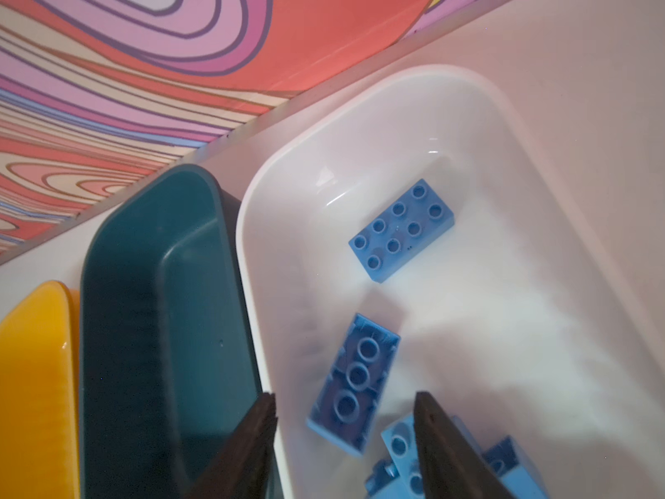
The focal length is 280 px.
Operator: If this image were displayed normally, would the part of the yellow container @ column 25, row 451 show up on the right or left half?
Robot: left
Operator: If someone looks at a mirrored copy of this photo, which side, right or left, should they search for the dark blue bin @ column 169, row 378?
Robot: right
